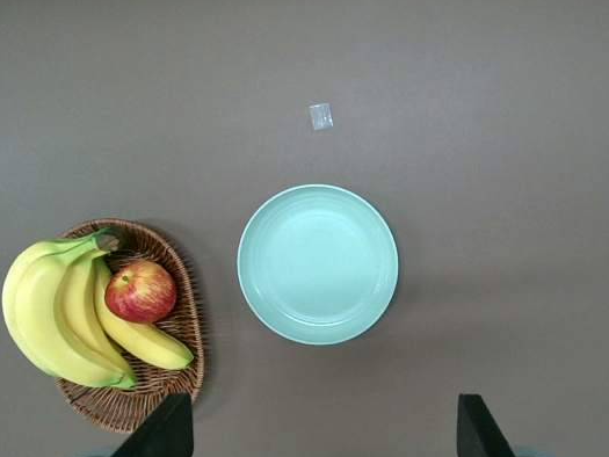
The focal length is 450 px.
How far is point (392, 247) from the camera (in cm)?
54.3
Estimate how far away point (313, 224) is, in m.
0.562
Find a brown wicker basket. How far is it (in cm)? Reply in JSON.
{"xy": [113, 408], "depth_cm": 58.4}
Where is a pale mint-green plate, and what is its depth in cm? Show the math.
Position in the image: (317, 251)
Edge pixels: (238, 264), (397, 264)
Apparent span = 397 - 238 = 159 px
True span ~ 19.7 cm
Depth = focal length * true span / apparent span = 450 * 19.7 / 159 = 55.8 cm
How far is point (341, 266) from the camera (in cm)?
56.4
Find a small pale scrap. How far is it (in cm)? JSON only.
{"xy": [319, 111], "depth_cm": 55.2}
